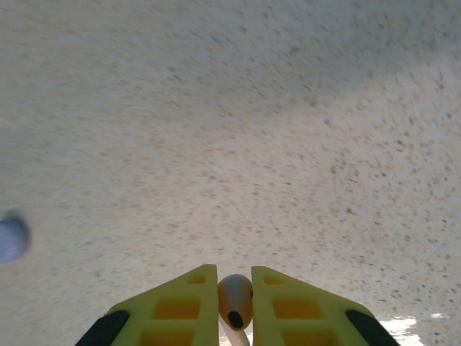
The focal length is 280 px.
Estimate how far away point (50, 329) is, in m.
0.319
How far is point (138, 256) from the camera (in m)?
0.274
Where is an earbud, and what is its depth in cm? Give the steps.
Position in the image: (234, 287)
Edge pixels: (234, 274), (237, 330)
Size in pixels = sqrt((237 - 234)**2 + (330 - 274)**2) = 56 px
True size ~ 1.6 cm
Distance from the camera = focal length * true size / size in pixels = 280 * 1.6 / 56 = 8.0 cm
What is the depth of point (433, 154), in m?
0.189
